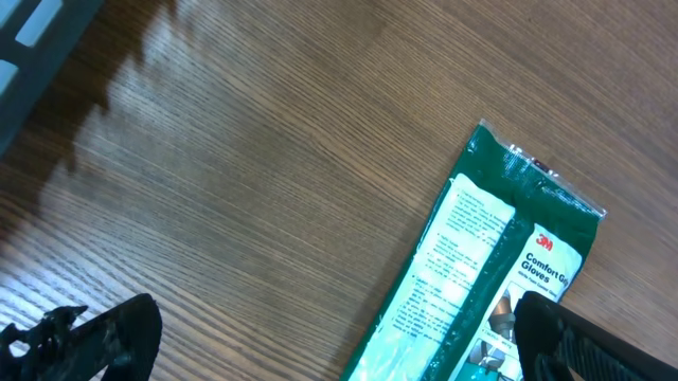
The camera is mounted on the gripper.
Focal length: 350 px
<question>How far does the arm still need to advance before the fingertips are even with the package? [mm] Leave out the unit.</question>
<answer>138</answer>
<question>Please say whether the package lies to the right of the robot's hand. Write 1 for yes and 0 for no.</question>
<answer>1</answer>
